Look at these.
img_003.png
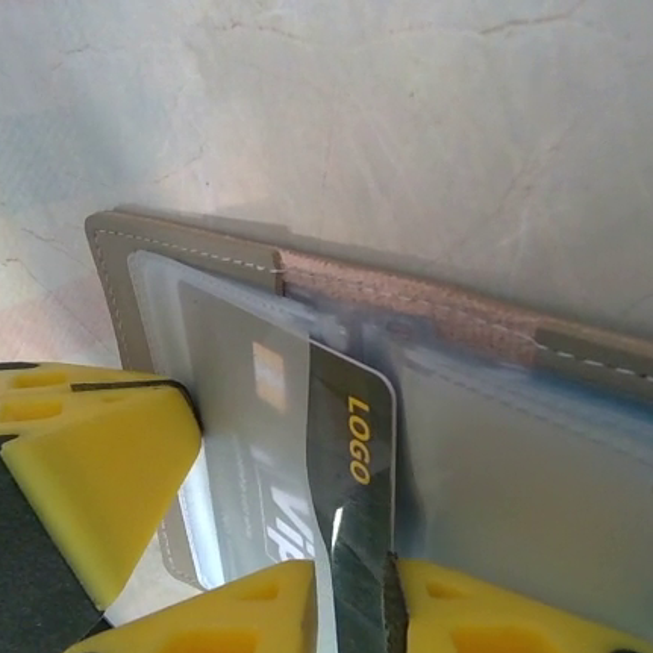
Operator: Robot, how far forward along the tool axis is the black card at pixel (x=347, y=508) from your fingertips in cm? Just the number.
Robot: 1.3
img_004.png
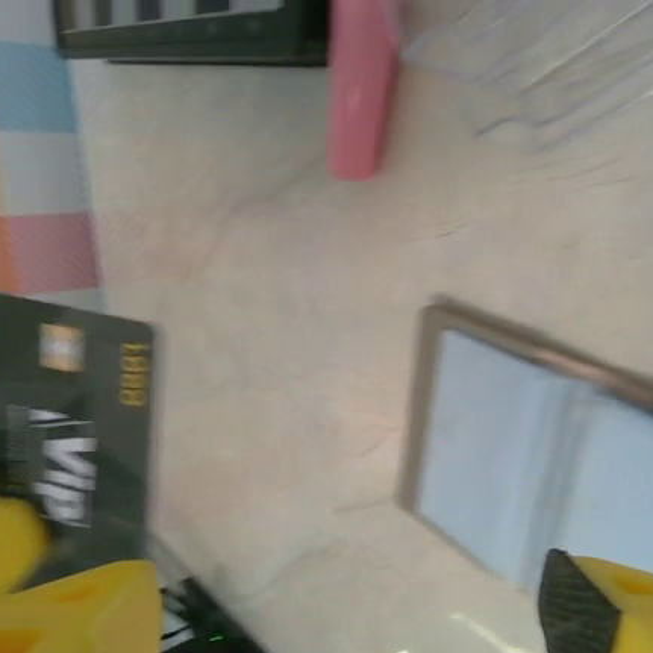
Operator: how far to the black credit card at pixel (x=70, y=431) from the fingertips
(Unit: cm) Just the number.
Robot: 9.3
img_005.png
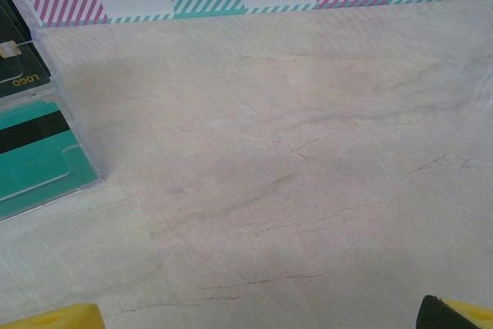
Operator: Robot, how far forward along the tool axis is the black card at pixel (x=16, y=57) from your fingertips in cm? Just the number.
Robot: 13.5
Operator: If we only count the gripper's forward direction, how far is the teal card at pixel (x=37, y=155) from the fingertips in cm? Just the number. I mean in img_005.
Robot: 11.9
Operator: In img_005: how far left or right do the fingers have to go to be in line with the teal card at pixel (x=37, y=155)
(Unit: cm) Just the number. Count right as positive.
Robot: -13.8
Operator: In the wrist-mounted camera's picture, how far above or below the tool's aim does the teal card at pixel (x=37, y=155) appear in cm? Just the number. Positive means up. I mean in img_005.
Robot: 0.9
